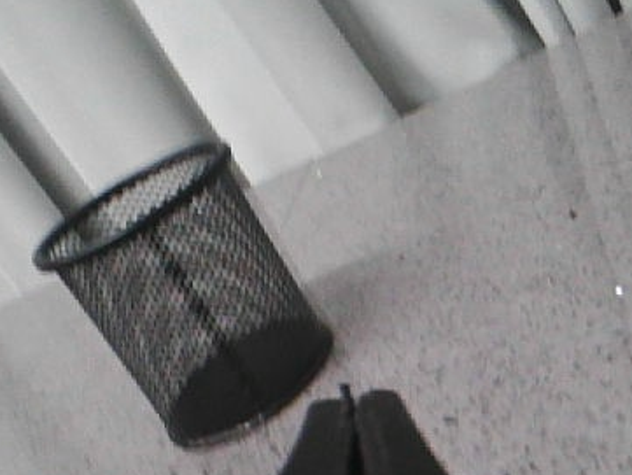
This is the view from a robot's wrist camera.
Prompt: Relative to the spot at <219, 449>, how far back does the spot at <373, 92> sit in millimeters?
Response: 291 mm

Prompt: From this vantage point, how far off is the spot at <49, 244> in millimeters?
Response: 362 mm

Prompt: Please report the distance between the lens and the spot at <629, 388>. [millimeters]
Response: 249 mm

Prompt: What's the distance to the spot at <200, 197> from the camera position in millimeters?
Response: 324 mm

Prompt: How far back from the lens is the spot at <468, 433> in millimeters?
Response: 271 mm

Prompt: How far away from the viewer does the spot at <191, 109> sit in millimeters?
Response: 685 mm

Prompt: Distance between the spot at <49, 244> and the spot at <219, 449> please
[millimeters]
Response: 110 mm

